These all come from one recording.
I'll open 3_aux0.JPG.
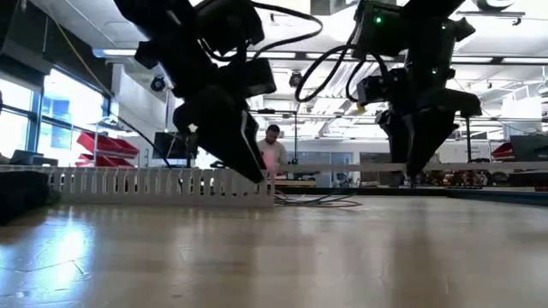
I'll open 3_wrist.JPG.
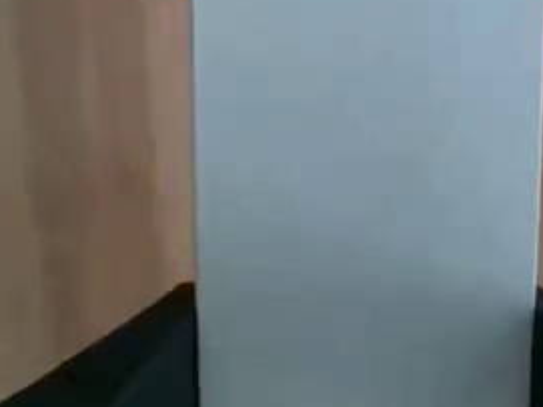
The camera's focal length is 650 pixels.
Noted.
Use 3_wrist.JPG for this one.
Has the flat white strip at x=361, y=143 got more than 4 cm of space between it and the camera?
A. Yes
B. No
A.
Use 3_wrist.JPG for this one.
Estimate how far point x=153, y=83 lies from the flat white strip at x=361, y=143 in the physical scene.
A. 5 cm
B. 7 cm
B.
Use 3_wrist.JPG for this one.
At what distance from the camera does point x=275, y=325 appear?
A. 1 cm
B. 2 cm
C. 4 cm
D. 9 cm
D.
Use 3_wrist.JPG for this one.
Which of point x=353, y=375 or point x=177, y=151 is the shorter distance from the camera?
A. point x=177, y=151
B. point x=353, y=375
B.
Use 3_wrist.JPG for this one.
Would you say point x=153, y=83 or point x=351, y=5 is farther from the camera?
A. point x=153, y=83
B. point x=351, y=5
A.
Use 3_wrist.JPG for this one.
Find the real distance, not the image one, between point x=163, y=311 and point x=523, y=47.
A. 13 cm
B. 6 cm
B.
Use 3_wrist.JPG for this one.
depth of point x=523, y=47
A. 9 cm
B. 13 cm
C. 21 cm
A.
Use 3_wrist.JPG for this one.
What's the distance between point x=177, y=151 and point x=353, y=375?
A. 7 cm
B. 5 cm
A.
